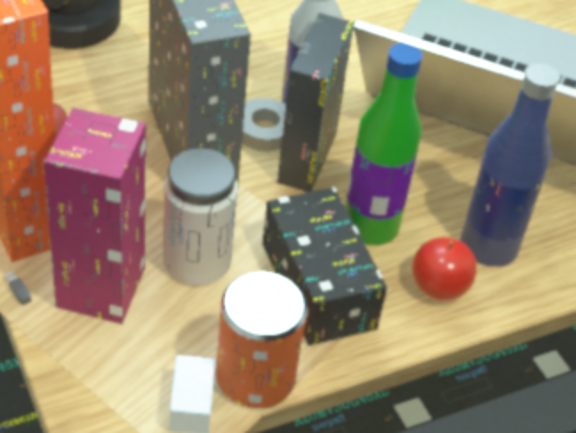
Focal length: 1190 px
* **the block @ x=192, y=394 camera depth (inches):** 41.5
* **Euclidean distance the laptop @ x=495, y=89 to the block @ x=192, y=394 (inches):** 17.2
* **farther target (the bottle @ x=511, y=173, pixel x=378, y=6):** pixel x=378, y=6
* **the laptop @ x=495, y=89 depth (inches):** 47.8
